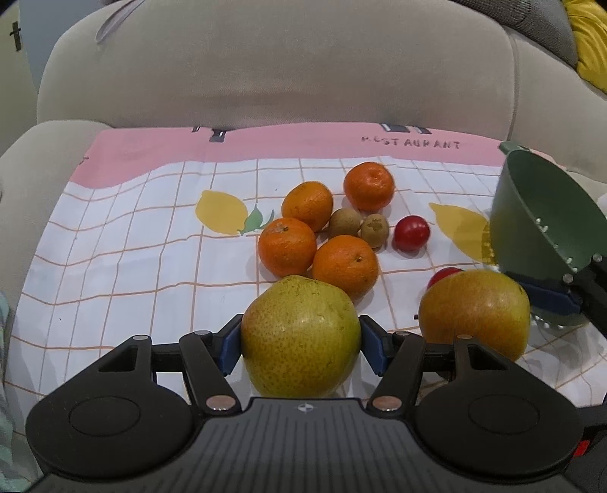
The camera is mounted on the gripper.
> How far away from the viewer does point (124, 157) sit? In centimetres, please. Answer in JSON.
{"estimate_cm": 33}
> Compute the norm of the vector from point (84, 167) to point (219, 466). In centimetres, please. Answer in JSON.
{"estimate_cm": 43}
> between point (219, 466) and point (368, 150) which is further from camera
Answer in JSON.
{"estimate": "point (368, 150)"}
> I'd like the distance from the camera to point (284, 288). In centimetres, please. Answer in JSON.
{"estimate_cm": 13}
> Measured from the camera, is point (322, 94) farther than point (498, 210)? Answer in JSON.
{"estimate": true}
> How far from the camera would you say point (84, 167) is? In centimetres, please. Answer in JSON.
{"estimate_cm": 30}
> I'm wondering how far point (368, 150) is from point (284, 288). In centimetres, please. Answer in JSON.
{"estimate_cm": 28}
